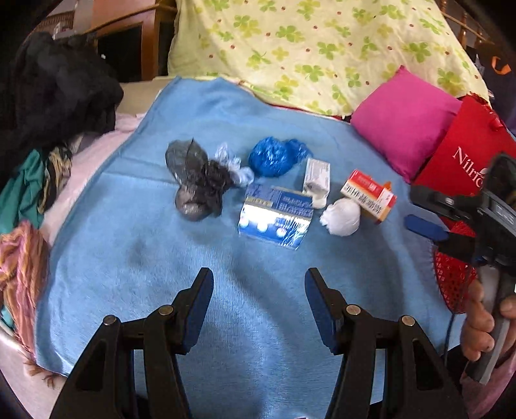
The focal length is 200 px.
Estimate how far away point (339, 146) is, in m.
0.453
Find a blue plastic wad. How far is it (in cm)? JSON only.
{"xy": [274, 156], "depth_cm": 29.5}
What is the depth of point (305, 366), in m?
0.155
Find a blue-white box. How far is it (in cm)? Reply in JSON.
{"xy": [276, 216], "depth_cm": 23.2}
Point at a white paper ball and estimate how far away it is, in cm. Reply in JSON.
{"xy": [342, 216], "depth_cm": 24.0}
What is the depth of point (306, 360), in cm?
15.9
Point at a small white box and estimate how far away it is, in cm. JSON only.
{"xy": [318, 180], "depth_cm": 29.9}
